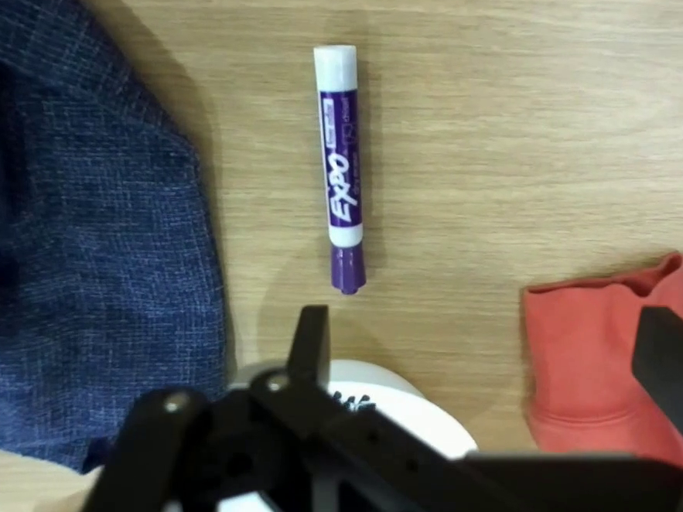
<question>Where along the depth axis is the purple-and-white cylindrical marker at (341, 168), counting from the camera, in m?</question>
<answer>The purple-and-white cylindrical marker at (341, 168) sits about 0.261 metres away.</answer>
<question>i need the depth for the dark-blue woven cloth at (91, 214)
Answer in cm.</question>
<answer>I'd estimate 28.7 centimetres.</answer>
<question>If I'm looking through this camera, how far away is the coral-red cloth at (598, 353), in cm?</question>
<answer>30.0 centimetres or so.</answer>
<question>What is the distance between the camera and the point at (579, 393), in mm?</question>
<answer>About 306 millimetres.</answer>
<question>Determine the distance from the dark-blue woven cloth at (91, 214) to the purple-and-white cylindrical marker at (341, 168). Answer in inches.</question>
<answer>About 5.0 inches apart.</answer>
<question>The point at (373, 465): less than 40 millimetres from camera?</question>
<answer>Nope.</answer>
